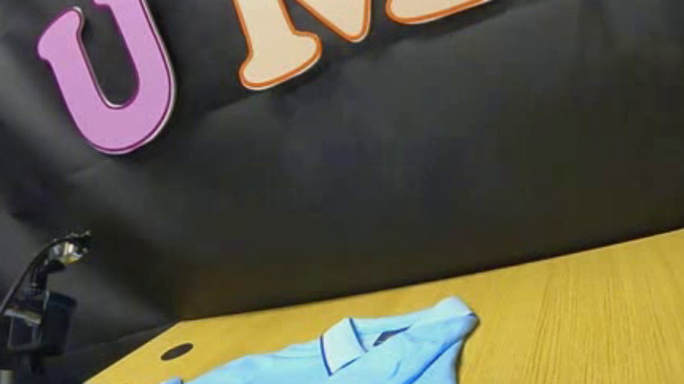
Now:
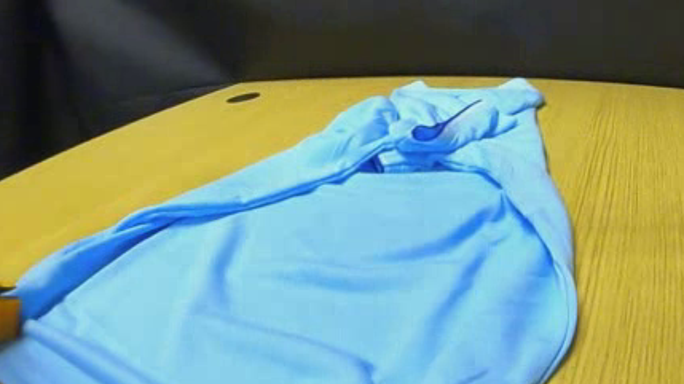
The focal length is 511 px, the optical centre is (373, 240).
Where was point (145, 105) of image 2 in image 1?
[96, 350]
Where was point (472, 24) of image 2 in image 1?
[390, 225]
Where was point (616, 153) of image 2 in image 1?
out of view
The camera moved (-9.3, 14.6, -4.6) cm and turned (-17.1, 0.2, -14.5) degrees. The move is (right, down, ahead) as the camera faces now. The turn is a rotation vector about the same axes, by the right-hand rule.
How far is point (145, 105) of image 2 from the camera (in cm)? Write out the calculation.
Match in image 1: (96, 350)
Lens distortion: too large to triangulate
Estimated depth ≈ 92.8 cm
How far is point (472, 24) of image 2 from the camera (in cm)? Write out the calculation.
Match in image 1: (390, 225)
Lens distortion: too large to triangulate
Estimated depth ≈ 66.4 cm
